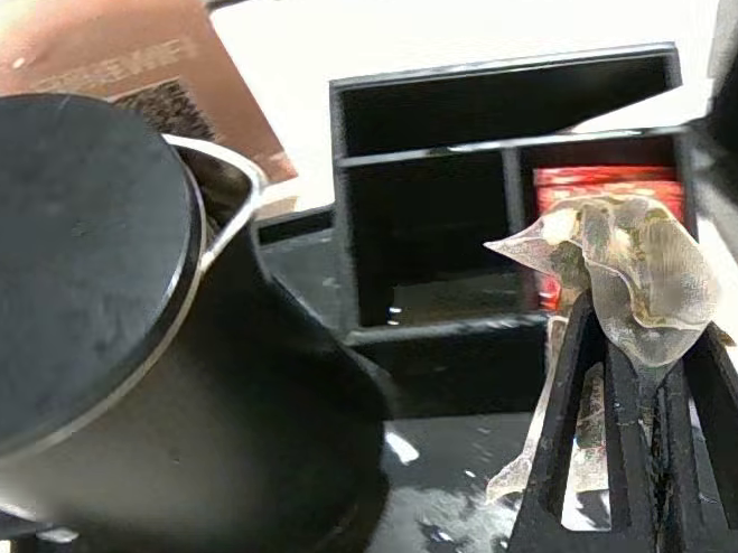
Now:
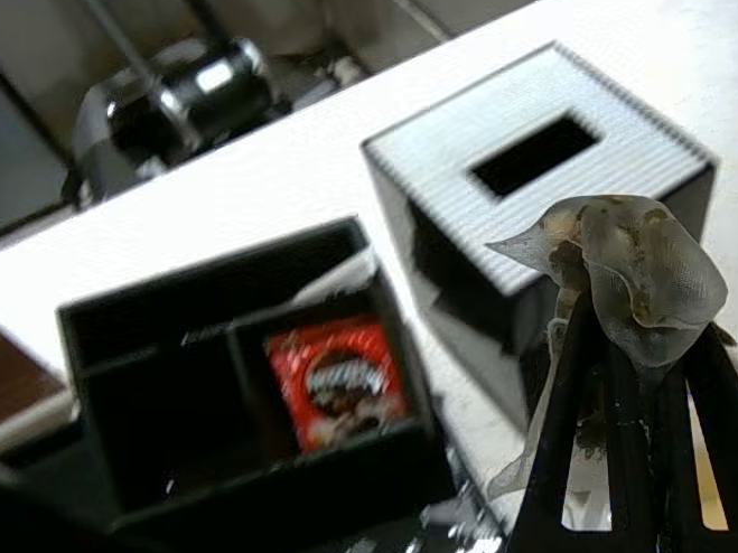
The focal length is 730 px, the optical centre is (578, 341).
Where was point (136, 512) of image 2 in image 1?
[374, 329]
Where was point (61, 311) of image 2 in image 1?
[333, 86]
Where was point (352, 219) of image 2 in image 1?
[677, 46]
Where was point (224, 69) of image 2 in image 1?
out of view
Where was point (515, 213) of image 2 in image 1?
out of view
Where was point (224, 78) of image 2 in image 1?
out of view
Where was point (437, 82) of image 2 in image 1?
out of view
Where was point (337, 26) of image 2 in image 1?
out of view
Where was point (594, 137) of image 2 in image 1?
out of view
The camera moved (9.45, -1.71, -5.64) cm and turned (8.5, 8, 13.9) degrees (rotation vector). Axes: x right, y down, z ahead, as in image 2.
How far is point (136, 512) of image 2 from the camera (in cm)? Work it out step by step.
Same point in image 1: (374, 329)
Lens distortion: too large to triangulate
Estimated depth ≈ 35.8 cm
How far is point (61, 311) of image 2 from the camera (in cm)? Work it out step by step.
Same point in image 1: (333, 86)
Lens distortion: too large to triangulate
Estimated depth ≈ 37.2 cm
